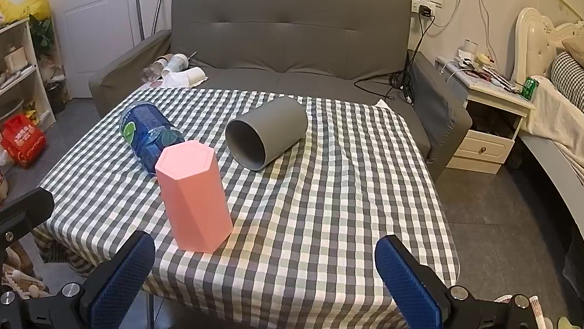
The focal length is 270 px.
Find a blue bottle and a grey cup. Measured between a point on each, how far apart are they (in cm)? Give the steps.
Blue bottle: pixel (148, 131), depth ≈ 30.2 cm
Grey cup: pixel (262, 133), depth ≈ 31.1 cm
Difference in the image plane ≈ 14.0 cm
Depth difference = 31.1 - 30.2 = 0.9 cm
Total distance = √(difference in the image plane² + depth difference²) = √(14.0² + 0.9²) = 14.0 cm
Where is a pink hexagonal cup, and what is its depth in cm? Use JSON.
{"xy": [188, 176], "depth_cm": 20.0}
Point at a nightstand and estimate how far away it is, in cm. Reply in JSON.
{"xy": [484, 135], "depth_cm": 96.3}
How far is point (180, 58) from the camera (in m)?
1.137
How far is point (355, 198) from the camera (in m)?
0.308
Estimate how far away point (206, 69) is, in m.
1.204
